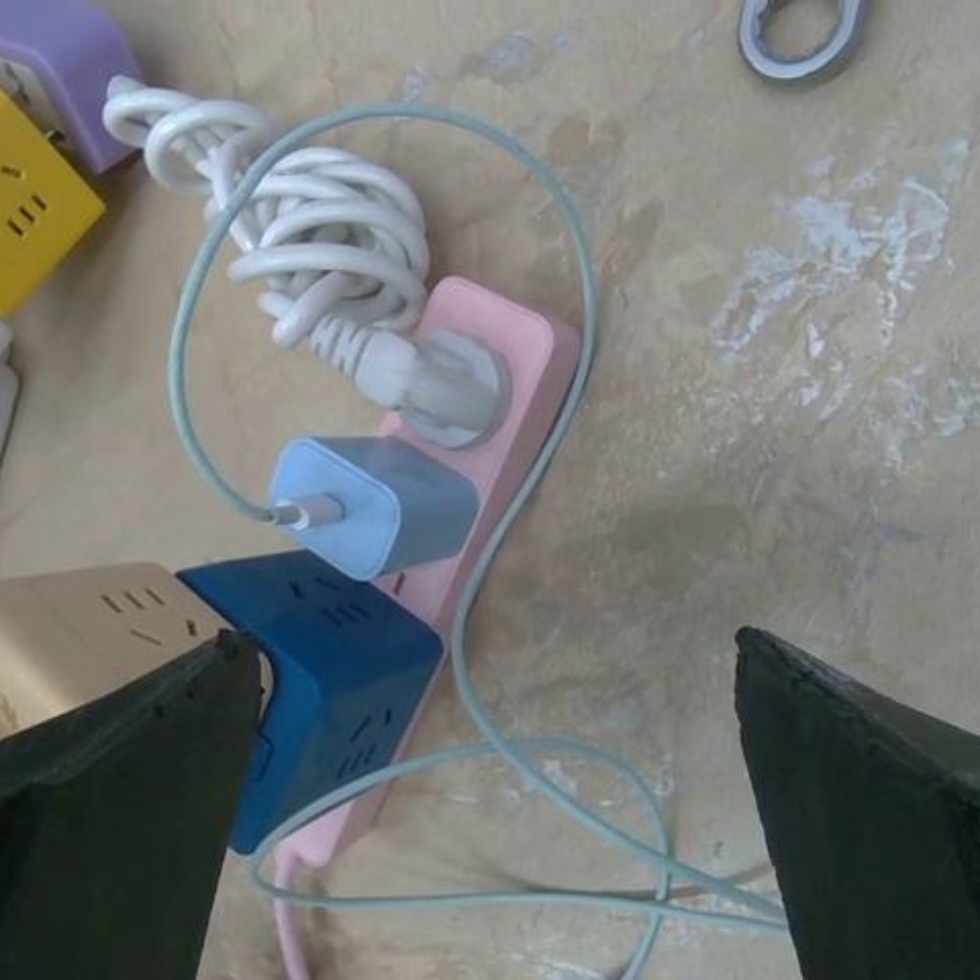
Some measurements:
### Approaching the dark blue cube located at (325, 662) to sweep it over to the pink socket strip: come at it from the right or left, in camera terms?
left

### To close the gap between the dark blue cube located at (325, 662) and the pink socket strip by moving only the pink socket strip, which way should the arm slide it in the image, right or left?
left

